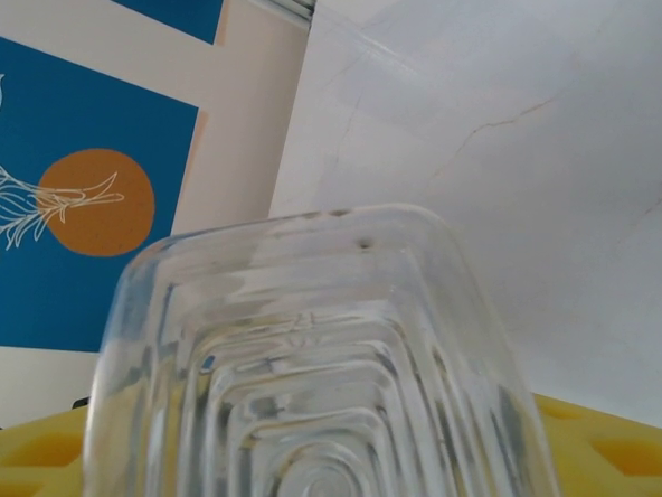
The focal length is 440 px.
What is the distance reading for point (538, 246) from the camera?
293 millimetres

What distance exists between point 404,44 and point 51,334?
61.1cm

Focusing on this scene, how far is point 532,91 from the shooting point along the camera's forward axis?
322mm

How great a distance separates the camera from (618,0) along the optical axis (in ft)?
0.917

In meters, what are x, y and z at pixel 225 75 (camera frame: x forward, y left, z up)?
(0.735, 0.177, 0.289)

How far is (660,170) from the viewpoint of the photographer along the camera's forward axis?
23.9 centimetres

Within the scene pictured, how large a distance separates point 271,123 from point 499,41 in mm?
489

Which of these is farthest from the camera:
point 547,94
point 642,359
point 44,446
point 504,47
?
point 504,47

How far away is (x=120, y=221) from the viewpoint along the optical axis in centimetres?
66.5

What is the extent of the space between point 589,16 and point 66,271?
2.228 feet

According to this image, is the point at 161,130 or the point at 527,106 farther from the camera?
the point at 161,130

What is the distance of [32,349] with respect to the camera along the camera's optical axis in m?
0.618

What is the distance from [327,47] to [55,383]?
24.85 inches

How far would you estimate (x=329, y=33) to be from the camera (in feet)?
2.138

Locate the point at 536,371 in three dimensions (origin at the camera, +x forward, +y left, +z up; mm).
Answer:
(276, -131, -78)

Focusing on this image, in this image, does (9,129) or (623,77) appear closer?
(623,77)

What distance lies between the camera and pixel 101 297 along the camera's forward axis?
65.8 centimetres

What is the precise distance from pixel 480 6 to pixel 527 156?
0.166 metres

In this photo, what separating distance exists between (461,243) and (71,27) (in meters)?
0.623

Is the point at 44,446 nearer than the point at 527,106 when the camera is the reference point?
Yes

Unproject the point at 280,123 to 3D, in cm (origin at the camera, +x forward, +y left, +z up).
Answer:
(78.8, 9.1, 22.3)

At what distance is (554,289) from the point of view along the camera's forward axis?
0.911ft

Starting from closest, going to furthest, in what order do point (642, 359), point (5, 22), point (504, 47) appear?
point (642, 359) < point (504, 47) < point (5, 22)
